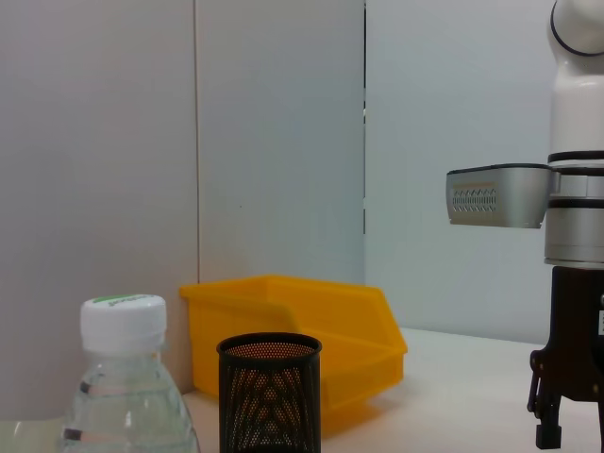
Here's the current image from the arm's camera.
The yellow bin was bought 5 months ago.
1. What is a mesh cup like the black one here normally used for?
Holding pens and pencils
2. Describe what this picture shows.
A clear bottle with a white cap, a black mesh cup and a yellow bin sit on a pale surface in front of light panels, with a white, silver and black robot arm on the right.
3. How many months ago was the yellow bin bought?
5 months ago
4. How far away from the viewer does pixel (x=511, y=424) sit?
55.8 cm.
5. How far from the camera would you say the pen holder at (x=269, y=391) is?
42.0 cm.
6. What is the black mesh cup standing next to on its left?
The black mesh cup is next to a clear bottle with a white cap.
